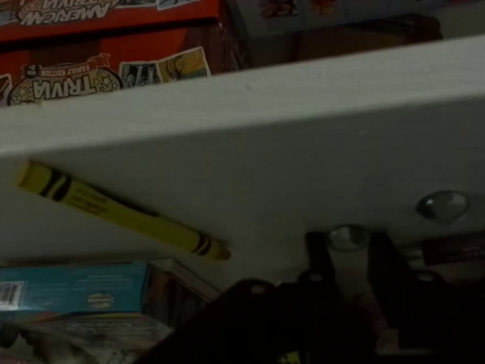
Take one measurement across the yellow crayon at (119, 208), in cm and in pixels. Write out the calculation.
True size ≈ 8.5 cm
Edge pixels: (21, 172), (228, 250)
Size in the image = sqrt((228 - 21)^2 + (250 - 172)^2) = 221 px
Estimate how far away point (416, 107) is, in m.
0.102
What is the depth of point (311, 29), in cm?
34.6
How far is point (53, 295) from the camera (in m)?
0.181
